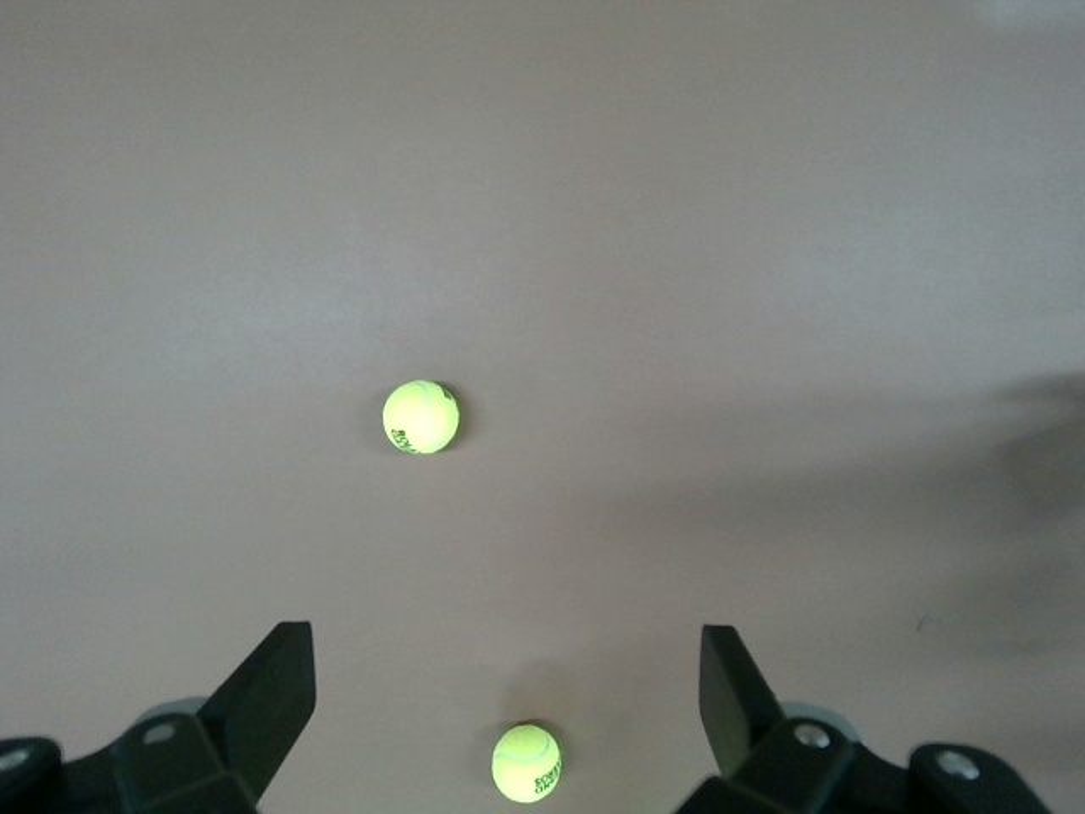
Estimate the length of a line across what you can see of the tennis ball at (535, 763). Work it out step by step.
Real span ≈ 6.7 cm
Edge pixels: (492, 763), (561, 763)
Span in the image = 561 - 492 = 69 px
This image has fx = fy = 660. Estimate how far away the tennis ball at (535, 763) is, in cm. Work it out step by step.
Depth = focal length × real span / span in the image = 660 × 6.7 / 69 = 64.1 cm
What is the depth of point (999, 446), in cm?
65.3
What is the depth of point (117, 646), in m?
0.66
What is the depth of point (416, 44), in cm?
60.7
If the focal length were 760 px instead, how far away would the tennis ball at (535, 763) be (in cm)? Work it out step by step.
Depth = focal length × real span / span in the image = 760 × 6.7 / 69 = 73.8 cm
